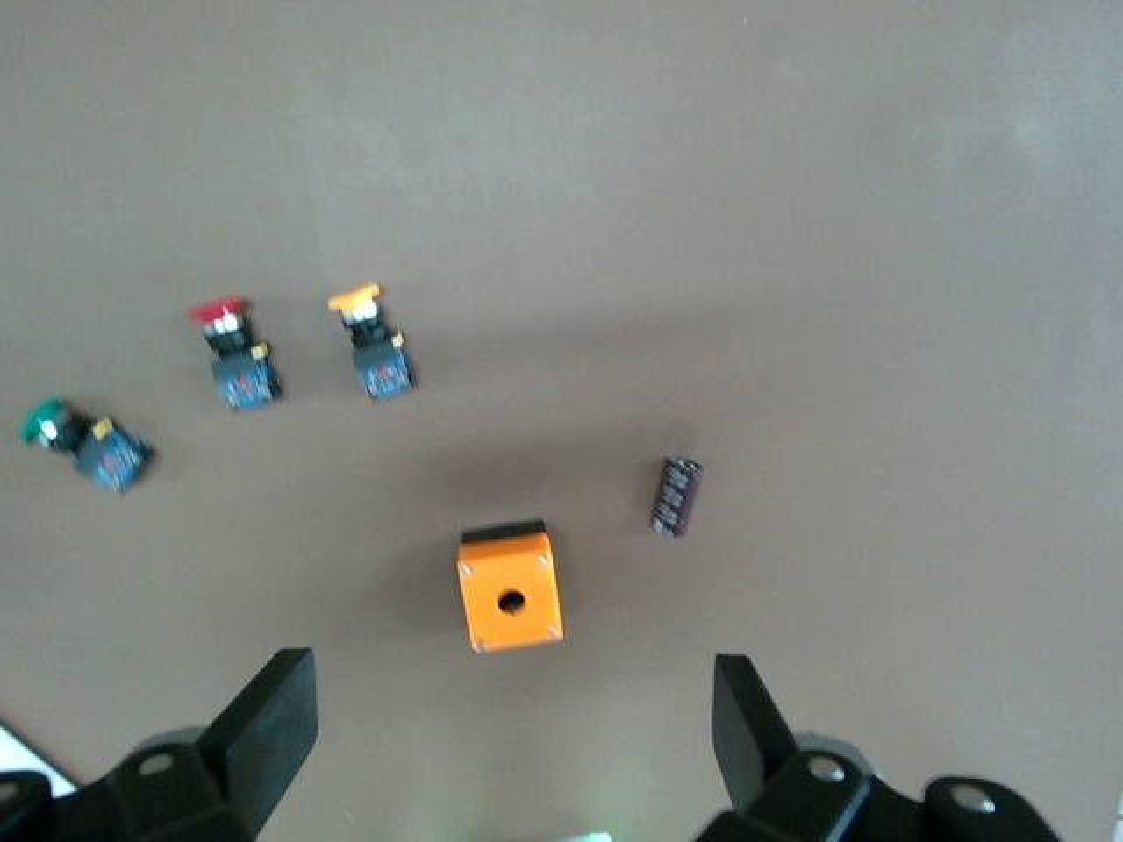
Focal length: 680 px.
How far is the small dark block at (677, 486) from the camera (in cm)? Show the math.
Real size ≈ 7.0 cm
Edge pixels: (665, 536), (685, 457)
Apparent size = √((685 - 665)² + (536 - 457)²) = 81 px
Distance = focal length × real size / apparent size = 680 × 7.0 / 81 = 58.8 cm
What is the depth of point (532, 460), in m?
0.562
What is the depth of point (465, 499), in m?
0.566
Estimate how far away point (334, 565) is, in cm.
57.0
